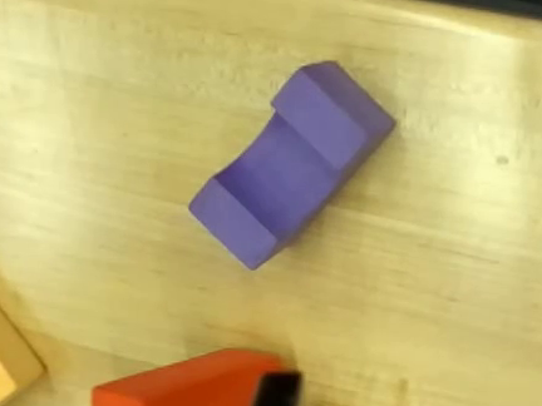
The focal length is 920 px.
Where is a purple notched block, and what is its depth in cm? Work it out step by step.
Location: (257, 202)
Edge pixels: (219, 240), (358, 85)
Size in the image = sqrt((358 - 219)**2 + (240 - 85)**2) = 208 px
Actual size ~ 8.1 cm
Depth = focal length * actual size / size in the image = 920 * 8.1 / 208 = 35.8 cm
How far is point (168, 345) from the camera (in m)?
0.437
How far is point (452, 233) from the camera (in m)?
0.380
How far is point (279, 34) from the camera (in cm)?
37.4
